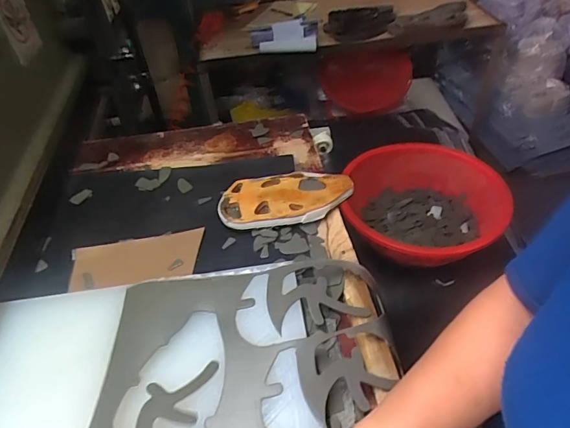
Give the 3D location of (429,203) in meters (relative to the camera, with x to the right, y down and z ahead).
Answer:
(0.376, -0.028, 1.091)

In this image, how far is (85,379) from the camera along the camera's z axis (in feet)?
1.624

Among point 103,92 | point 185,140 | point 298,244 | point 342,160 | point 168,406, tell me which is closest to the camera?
point 168,406

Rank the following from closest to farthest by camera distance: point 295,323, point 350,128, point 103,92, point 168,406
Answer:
point 168,406
point 295,323
point 103,92
point 350,128

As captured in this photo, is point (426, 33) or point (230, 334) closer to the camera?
point (230, 334)

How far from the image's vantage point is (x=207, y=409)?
1.392 feet

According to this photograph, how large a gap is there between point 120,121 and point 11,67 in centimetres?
48.3

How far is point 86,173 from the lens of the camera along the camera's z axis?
760 millimetres

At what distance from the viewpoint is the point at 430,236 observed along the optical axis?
3.315 feet

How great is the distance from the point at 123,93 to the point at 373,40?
2.910ft

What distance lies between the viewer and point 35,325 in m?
0.508

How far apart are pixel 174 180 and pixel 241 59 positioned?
3.102 ft

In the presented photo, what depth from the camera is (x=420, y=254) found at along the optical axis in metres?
0.893

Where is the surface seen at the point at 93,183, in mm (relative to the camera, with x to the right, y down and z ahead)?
(-337, -54, 736)

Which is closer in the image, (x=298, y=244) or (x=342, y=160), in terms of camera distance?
(x=298, y=244)

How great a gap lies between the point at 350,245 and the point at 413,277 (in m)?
0.452

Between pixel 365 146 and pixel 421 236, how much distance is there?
0.430 m

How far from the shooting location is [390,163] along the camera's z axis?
1133 millimetres

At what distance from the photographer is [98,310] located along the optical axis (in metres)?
0.526

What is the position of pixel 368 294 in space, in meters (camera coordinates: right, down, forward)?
(0.108, 0.105, 0.543)

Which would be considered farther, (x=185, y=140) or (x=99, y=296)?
(x=185, y=140)

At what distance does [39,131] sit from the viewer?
67.3 centimetres

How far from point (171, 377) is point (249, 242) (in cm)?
24.5
